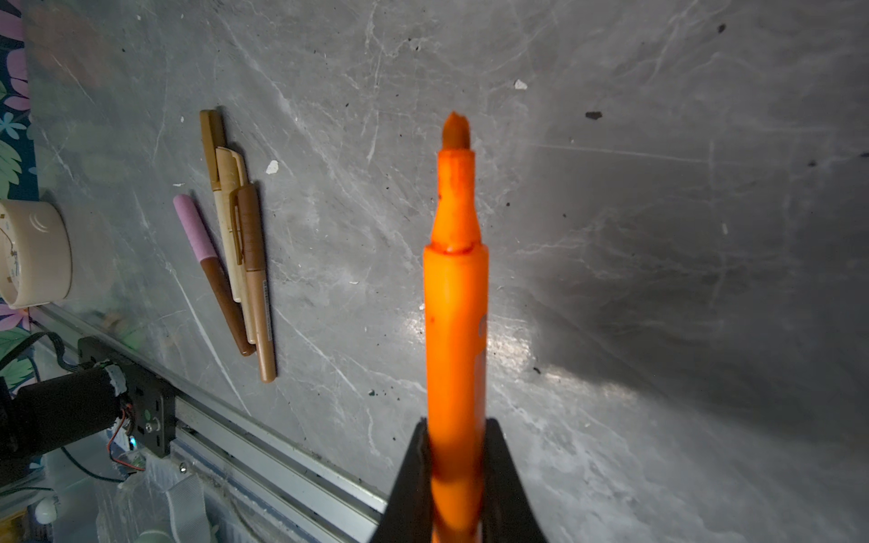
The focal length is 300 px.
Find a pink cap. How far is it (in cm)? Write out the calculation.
Position in the image: (185, 206)
Edge pixels: (180, 194), (207, 258)
Size in the image = √((207 − 180)² + (258 − 194)²) = 69 px
Real size ≈ 5.6 cm
Depth = focal length × real size / size in the image = 300 × 5.6 / 69 = 24.3 cm
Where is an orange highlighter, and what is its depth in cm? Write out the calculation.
Position in the image: (456, 253)
Edge pixels: (425, 327), (486, 327)
Size in the image = 486 − 425 = 61 px
Real size ≈ 1.3 cm
Depth = focal length × real size / size in the image = 300 × 1.3 / 61 = 6.4 cm
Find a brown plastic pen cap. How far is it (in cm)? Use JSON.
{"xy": [245, 198], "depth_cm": 21.1}
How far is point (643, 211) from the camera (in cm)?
12.5
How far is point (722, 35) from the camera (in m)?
0.110
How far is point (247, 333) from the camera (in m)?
0.229
